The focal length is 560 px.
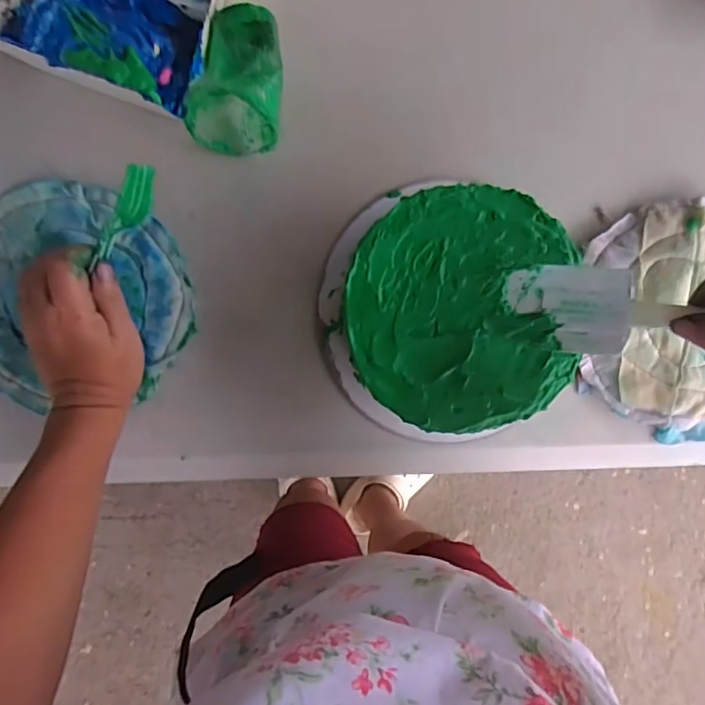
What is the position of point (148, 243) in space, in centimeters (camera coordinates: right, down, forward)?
(-14.9, -8.0, 41.9)

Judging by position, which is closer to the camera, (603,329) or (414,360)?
(603,329)

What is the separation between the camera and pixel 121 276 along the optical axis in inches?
16.47

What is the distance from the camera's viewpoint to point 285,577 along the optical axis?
47.0 centimetres

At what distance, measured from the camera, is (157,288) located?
1.377 feet

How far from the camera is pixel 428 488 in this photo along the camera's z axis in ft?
3.78

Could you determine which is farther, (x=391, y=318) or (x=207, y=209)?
(x=207, y=209)

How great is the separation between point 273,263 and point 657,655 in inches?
49.07

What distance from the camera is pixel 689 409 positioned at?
0.40 m

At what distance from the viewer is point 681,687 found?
1.15 m

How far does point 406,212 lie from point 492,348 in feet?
0.33

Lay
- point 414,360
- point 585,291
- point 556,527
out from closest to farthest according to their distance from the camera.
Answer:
point 585,291 → point 414,360 → point 556,527

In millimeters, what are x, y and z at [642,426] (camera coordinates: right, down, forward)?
(226, 58, 421)

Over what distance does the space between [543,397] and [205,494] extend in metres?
0.95

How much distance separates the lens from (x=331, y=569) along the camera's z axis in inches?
18.31

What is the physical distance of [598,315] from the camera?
11.65 inches

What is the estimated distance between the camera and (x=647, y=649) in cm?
114.2

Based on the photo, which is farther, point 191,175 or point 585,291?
point 191,175

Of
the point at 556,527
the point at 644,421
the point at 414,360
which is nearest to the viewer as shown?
the point at 414,360

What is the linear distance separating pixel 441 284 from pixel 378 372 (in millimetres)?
67

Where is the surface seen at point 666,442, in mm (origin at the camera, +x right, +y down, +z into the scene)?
(244, 70, 417)

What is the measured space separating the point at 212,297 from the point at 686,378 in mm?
356

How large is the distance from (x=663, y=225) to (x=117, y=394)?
0.41 m
